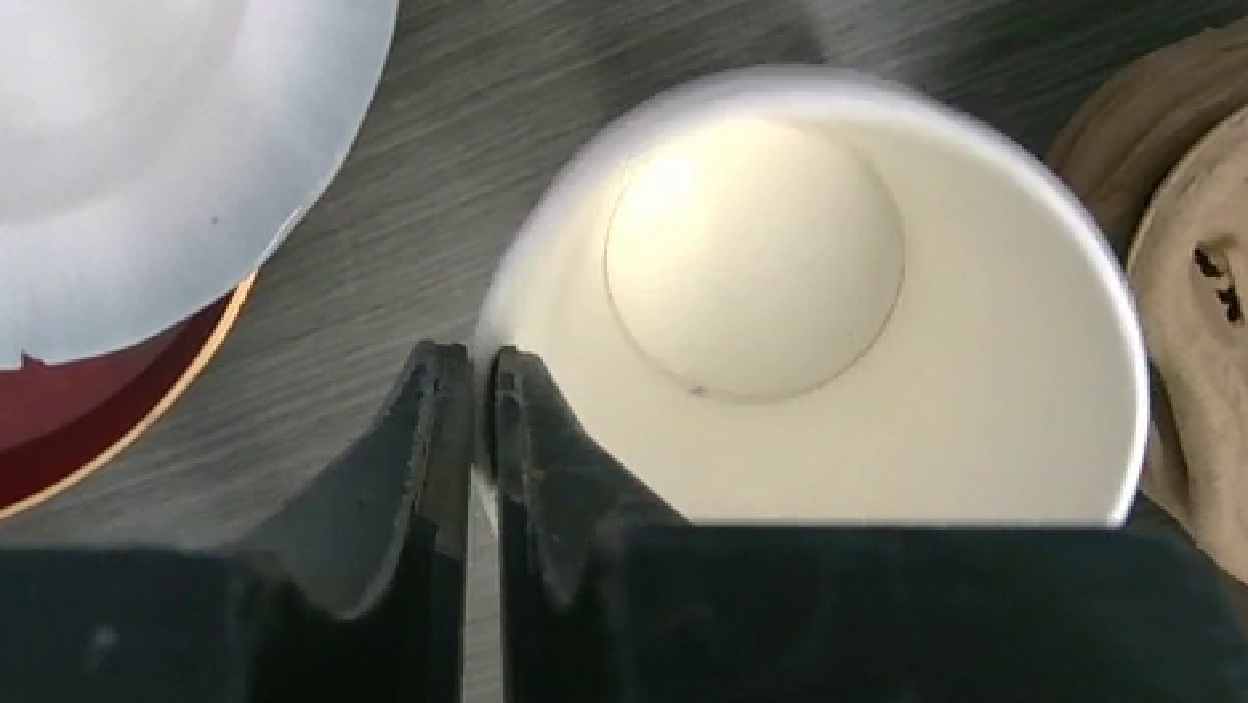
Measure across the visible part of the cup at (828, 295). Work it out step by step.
Actual size ≈ 8.2 cm
Edges: (490, 295), (1126, 295)
Size in the image = 1126 - 490 = 636 px
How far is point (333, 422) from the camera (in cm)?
28.2
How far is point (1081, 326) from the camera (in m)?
0.14
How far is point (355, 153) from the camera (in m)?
0.26
